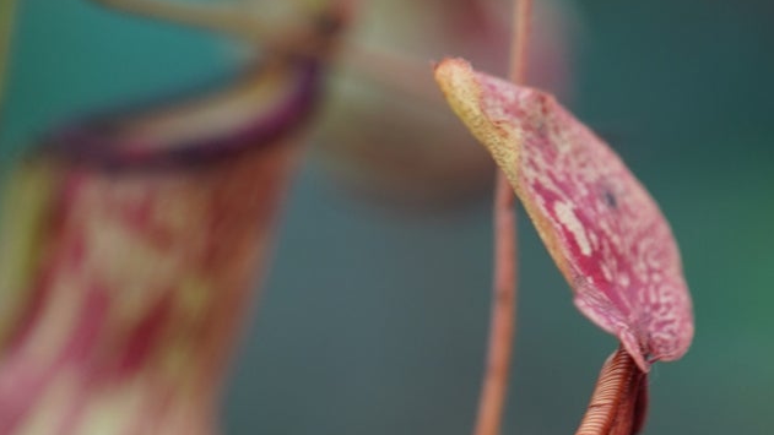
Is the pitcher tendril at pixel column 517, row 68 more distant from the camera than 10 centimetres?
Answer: Yes
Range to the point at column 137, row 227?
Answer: ~34.4 centimetres
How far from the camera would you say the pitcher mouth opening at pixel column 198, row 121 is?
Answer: ~37.3 centimetres
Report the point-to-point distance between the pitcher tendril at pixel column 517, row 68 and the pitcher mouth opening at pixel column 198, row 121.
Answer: ~14.1 centimetres
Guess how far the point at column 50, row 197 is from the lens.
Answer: ~35.1 centimetres
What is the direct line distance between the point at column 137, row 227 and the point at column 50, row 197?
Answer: ~1.3 centimetres
